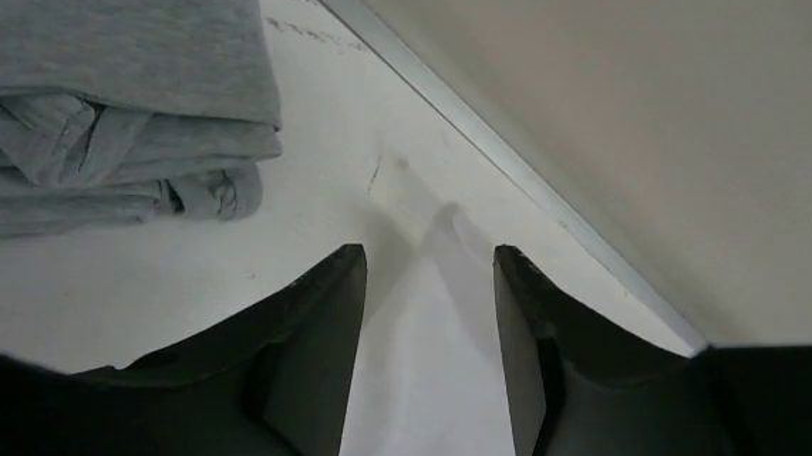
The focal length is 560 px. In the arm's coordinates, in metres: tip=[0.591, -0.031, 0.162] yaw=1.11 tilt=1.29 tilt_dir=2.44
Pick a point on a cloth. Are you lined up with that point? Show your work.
Cloth: pixel (140, 93)
Spot straight below the gripper: (241, 308)
Gap right in the picture ≈ -0.064 m
Gap up in the picture ≈ 0.063 m
Picture right, in the arm's axes = (cos(yaw), sin(yaw)) = (cos(1.11), sin(1.11)) = (0.445, 0.896)
Picture up, in the arm's axes = (-sin(yaw), cos(yaw)) = (-0.896, 0.445)
Move = gap right × picture right + gap up × picture up = -0.064 × (0.445, 0.896) + 0.063 × (-0.896, 0.445) = (-0.085, -0.029) m
Target = tip + move = (0.591, -0.031) + (-0.085, -0.029) = (0.506, -0.060) m
Length of the move = √((-0.085)² + (-0.029)²) = 0.090 m
Lined up (within 0.02 m)? 0.090 ≥ 0.02, so no
